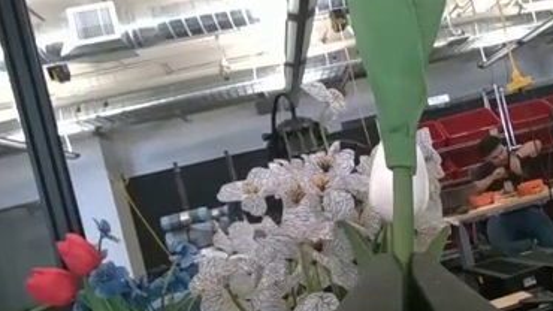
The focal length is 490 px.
The photo places the long leaf @ (387, 20) at a depth of 0.10 m.
Straight-line distance, the spot at pixel (82, 135) to the long leaf @ (387, 20): 5.18 m.
In camera coordinates, the spot at pixel (301, 68) has a depth of 4.62 m.
Measured from the camera, the spot at pixel (507, 307) is 0.79 m away.
The spot at pixel (507, 307) and the spot at pixel (147, 117) are 4.45 m apart.
Relative to the spot at pixel (395, 124), the spot at pixel (60, 295) is further back by 0.44 m.
The depth of the spot at pixel (82, 135) is 4.95 m.
The spot at pixel (147, 117) appears at a camera distance of 4.90 m.
